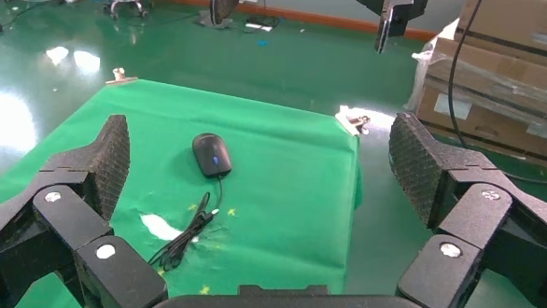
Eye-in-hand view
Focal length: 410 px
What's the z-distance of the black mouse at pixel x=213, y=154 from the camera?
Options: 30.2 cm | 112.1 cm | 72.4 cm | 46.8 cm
72.4 cm
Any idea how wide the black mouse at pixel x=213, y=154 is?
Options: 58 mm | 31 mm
58 mm
